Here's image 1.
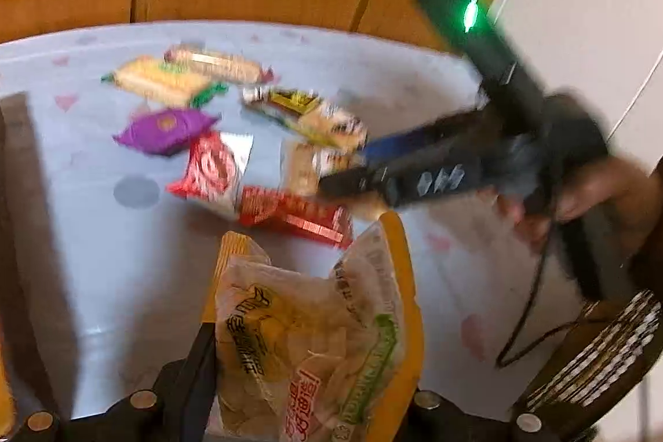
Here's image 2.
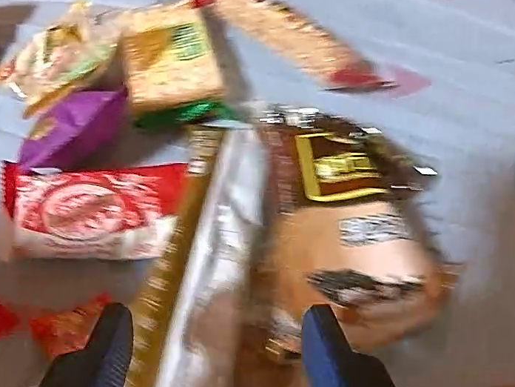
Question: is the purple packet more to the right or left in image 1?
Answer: left

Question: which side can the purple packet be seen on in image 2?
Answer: left

